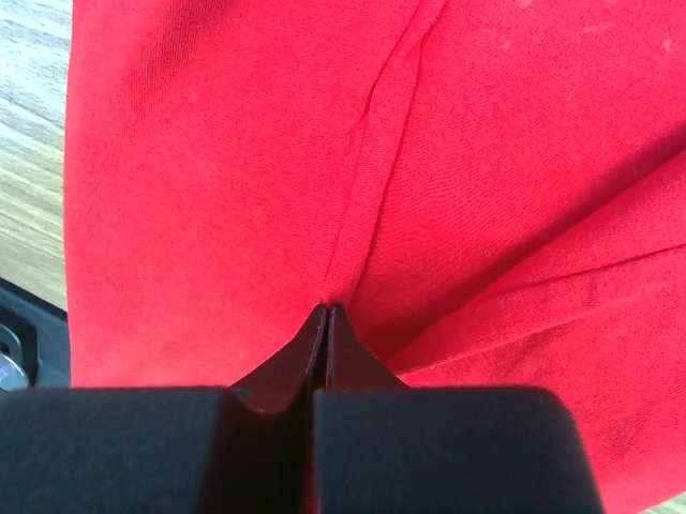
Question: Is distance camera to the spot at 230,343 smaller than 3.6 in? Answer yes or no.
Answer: No

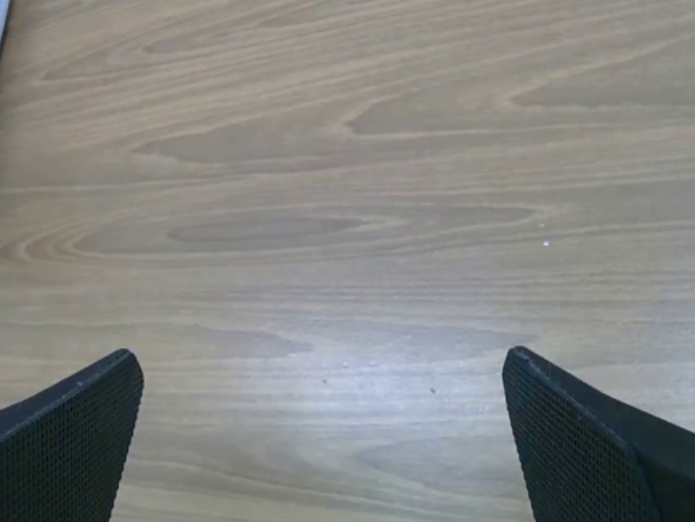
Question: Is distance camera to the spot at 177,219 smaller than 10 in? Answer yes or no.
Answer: No

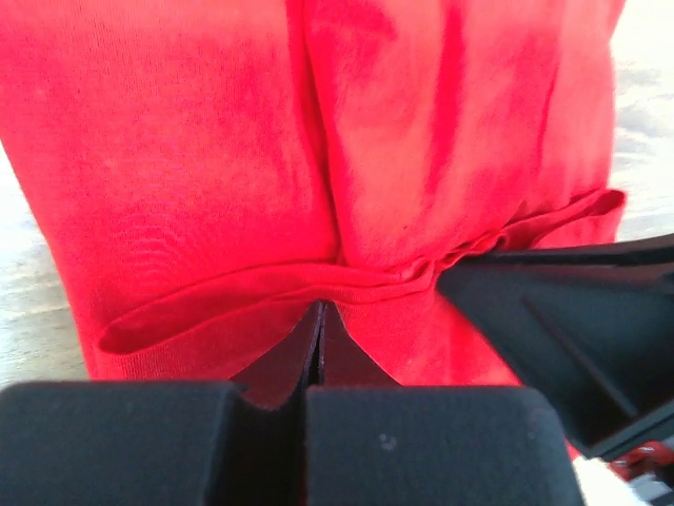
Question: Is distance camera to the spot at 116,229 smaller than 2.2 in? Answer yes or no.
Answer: No

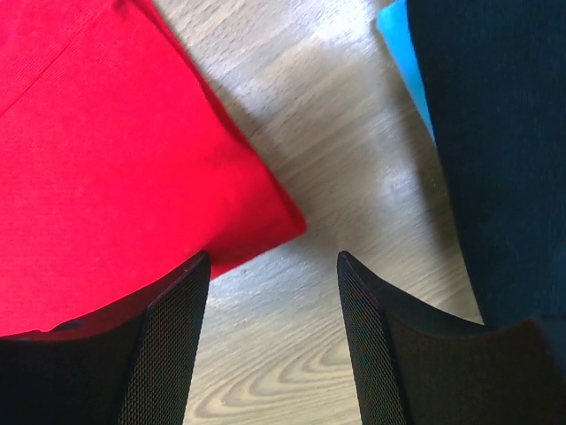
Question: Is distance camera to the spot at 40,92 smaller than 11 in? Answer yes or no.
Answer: Yes

